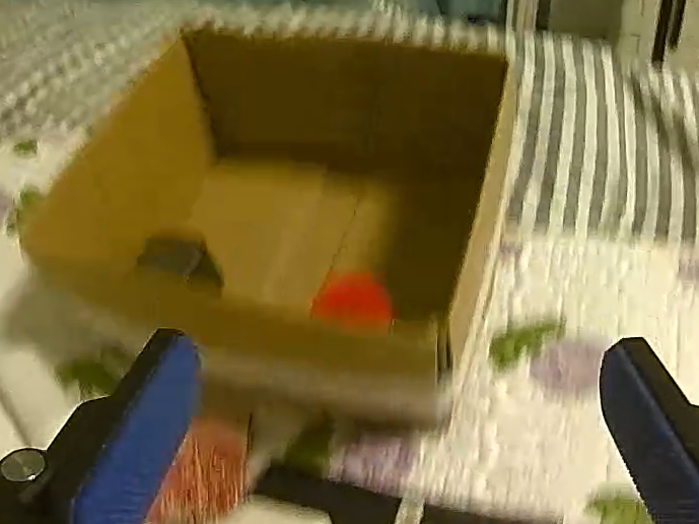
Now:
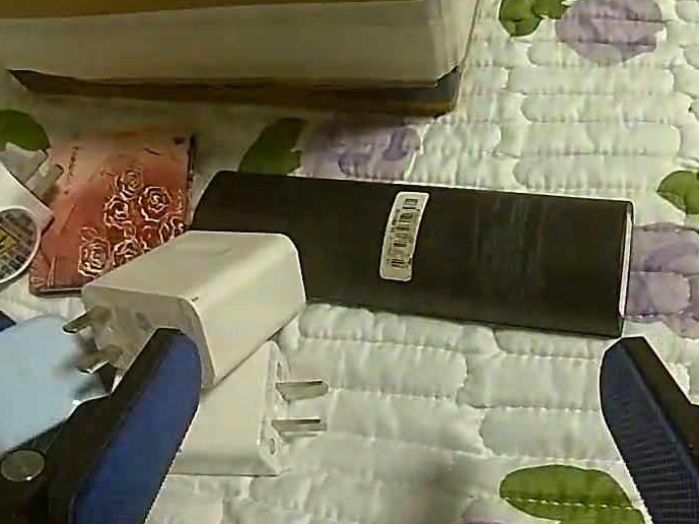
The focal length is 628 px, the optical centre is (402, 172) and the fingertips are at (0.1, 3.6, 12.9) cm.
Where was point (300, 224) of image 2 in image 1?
[334, 510]
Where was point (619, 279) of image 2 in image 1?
out of view
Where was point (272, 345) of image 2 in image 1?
out of view
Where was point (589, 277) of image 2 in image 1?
out of view
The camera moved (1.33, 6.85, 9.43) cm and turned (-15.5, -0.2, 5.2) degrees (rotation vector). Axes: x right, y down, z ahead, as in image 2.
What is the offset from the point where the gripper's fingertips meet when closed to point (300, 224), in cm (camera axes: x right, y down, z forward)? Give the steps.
Same point in image 1: (334, 510)
Lens distortion: too large to triangulate
Depth ≈ 20.2 cm
Right of the camera = (x - centre x) * depth / focal length = (300 - 402) * 20.2 / 628 = -3.3 cm
Down from the camera = (y - centre y) * depth / focal length = (224 - 172) * 20.2 / 628 = 1.7 cm
Offset = (right, down, depth) - fingertips = (-3.3, 1.7, 20.2) - (0.1, 3.6, 12.9) = (-3.4, -1.9, 7.3) cm
Between the fingers? no
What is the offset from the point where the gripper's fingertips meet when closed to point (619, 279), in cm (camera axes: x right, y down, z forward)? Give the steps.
Same point in image 1: out of view, so can't triangulate
Depth ≈ 16.6 cm
Right of the camera ≈ 6.1 cm
Down from the camera ≈ 3.0 cm
Offset = (right, down, depth) - fingertips = (6.1, 3.0, 16.6) - (0.1, 3.6, 12.9) = (6.0, -0.6, 3.7) cm
Between the fingers? no
